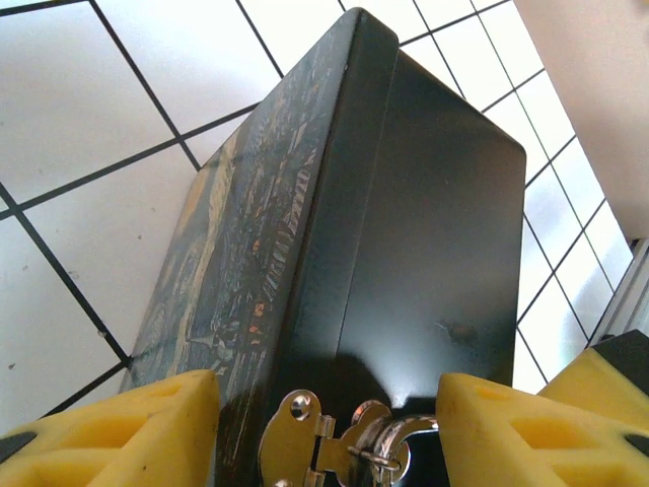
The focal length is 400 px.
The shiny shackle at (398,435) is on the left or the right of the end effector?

right

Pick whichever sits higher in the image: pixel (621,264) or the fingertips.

pixel (621,264)

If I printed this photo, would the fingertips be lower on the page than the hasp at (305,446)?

no

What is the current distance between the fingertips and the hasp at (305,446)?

around 14 millimetres

